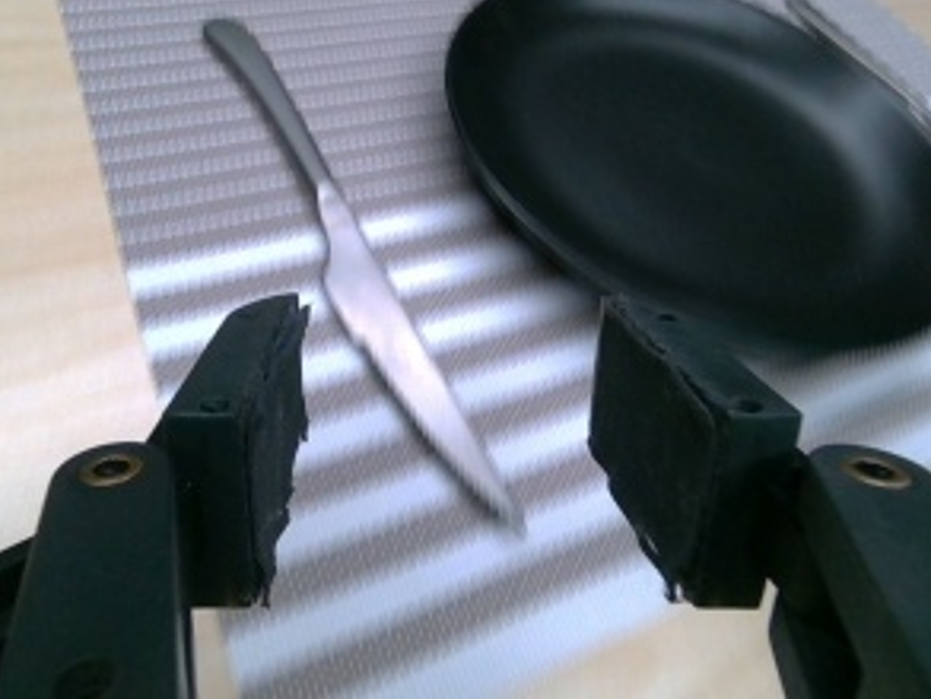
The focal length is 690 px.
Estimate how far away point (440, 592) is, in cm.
17.7
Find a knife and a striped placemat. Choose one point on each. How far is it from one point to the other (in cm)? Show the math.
Knife: pixel (363, 297), depth ~ 22.3 cm
Striped placemat: pixel (430, 608), depth ~ 17.5 cm
Gap in the image plane ~ 8.3 cm
Depth gap = 22.3 - 17.5 = 4.8 cm
Total distance = sqrt(gap in the image plane**2 + depth gap**2) = sqrt(8.3**2 + 4.8**2) = 9.6 cm
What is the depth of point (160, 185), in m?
0.236
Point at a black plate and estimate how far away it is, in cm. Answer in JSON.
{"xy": [732, 182], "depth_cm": 27.6}
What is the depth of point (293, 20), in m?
0.303
